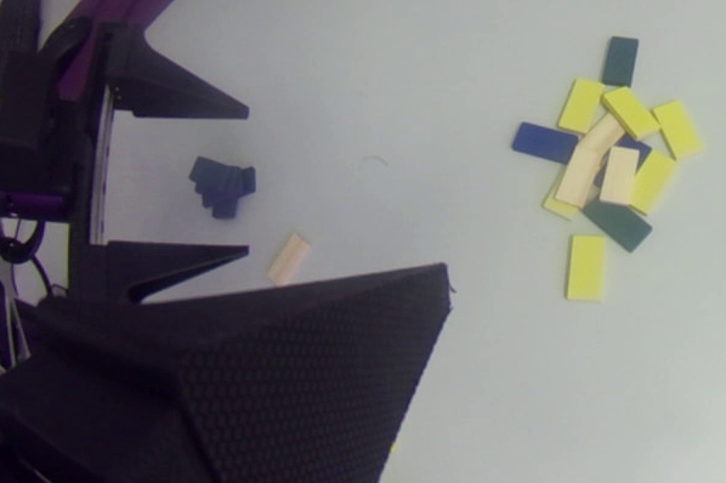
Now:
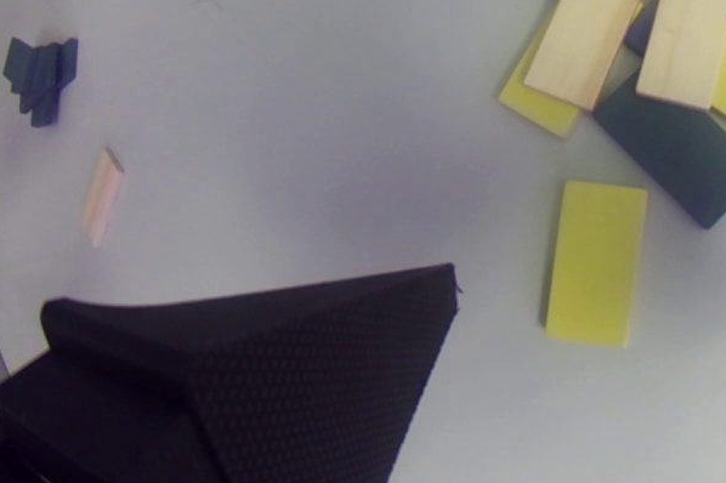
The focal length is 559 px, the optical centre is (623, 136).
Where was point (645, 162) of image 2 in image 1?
[604, 226]
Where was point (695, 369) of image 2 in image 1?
[631, 312]
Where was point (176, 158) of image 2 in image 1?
[357, 237]
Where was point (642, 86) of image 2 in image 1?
[602, 197]
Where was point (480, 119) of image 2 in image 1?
[534, 215]
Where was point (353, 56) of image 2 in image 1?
[471, 190]
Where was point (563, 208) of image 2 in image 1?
[572, 246]
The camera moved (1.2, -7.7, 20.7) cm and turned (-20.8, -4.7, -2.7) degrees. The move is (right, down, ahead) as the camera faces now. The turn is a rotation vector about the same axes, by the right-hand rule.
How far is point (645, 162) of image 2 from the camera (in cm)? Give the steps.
Same point in image 1: (604, 226)
Lens distortion: small
With the camera's turn undone = (604, 226) rotated by (20.8, 4.7, 2.7) degrees = (651, 21)
Disparity in y = 21 - 162 = -141 px
Pixels from centre = 21 - 136 = -115 px
Depth = (focal length × move down - pixels from centre × move ahead) / disparity = (559 × (-7.7) - (-115) × 20.7) / (-141) = (-4304.3 - (-2380.5)) / (-141) = -1923.8 / (-141) = 13.6 cm
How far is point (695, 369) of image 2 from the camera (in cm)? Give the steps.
Same point in image 1: (631, 312)
Lens distortion: too large to triangulate
Depth by eye ≈ 13.8 cm
